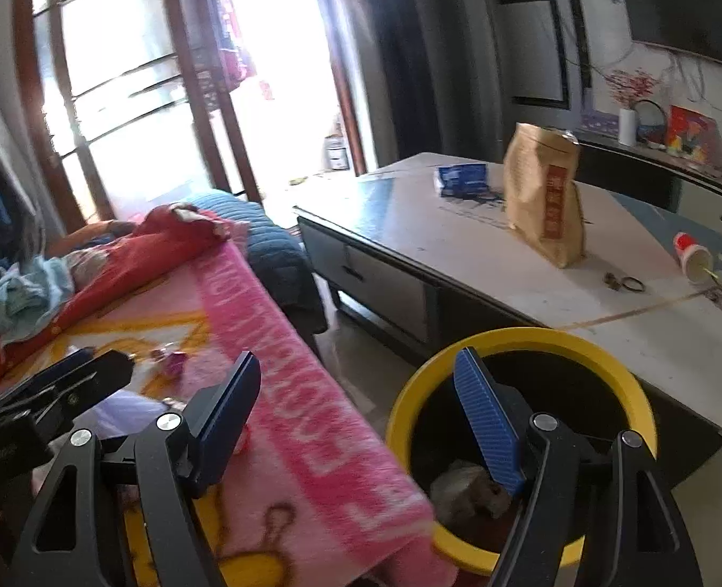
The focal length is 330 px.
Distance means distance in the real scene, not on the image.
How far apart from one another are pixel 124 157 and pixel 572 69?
2601 mm

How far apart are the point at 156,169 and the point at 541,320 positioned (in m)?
1.75

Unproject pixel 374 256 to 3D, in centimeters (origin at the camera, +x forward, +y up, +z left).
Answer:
(79.3, 8.9, -3.4)

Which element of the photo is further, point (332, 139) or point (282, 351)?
point (332, 139)

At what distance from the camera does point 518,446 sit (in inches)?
2.75

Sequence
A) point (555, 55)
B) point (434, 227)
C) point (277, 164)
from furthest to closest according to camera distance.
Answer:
point (277, 164) > point (555, 55) > point (434, 227)

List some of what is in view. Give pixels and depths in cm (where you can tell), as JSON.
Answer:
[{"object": "pink blanket", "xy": [268, 343], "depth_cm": 34.2}, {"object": "brown paper bag", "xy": [546, 203], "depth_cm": 51.5}, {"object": "tipped red cup", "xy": [692, 253]}, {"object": "yellow-rimmed black bin", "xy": [524, 337], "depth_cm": 34.7}, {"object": "low white coffee table", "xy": [460, 235], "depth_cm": 72.4}]

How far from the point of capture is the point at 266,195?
259.5 cm

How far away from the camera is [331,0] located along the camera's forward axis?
131.2 centimetres

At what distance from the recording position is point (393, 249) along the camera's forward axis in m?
0.73

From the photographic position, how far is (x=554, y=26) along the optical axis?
125.0cm

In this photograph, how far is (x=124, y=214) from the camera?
4.402 ft

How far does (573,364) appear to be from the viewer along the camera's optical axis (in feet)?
1.03

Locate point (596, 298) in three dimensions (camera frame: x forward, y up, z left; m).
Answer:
(0.466, -0.015, -0.410)

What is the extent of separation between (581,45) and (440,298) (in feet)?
6.42

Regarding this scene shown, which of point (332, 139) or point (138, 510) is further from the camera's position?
point (332, 139)

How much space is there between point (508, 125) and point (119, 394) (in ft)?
7.58

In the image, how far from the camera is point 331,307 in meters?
1.32
